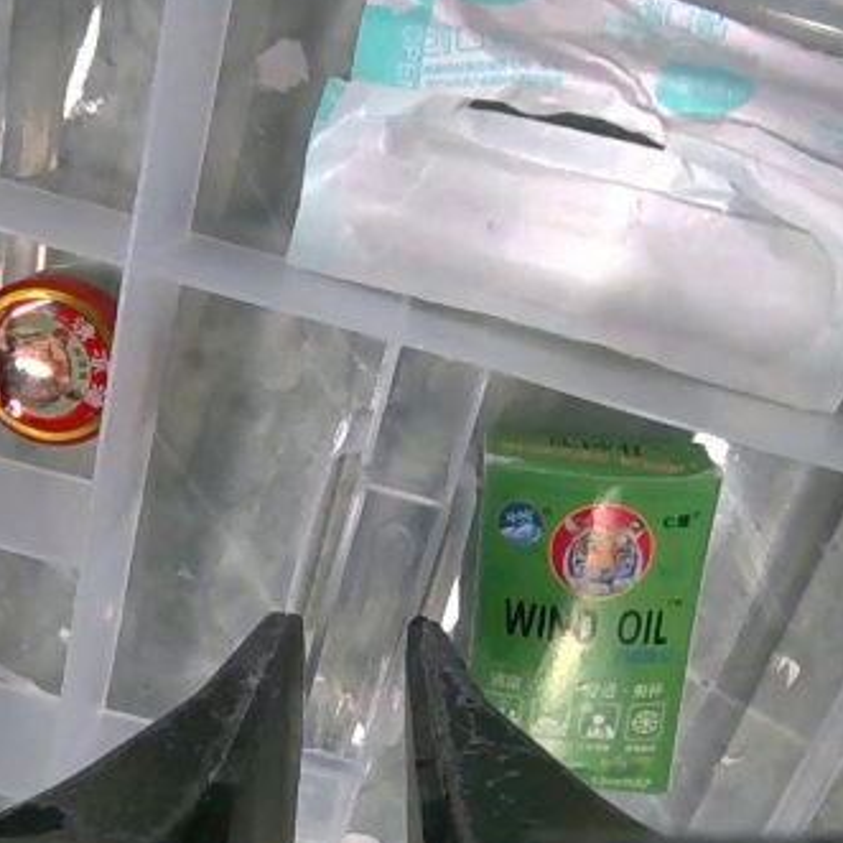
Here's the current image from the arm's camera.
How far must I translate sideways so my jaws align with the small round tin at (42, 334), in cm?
Close to 5.6 cm left.
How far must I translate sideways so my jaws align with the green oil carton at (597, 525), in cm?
Close to 2.7 cm right.
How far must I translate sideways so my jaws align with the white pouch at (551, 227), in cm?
Close to 1.9 cm right.
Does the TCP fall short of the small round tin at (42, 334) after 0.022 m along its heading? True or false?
True
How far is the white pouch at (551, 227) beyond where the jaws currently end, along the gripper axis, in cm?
The white pouch at (551, 227): 3.5 cm.
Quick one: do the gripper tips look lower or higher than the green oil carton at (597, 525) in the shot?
The gripper tips are lower in the shot.
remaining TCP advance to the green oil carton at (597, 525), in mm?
Around 10 mm forward.
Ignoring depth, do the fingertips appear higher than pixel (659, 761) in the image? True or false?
True.
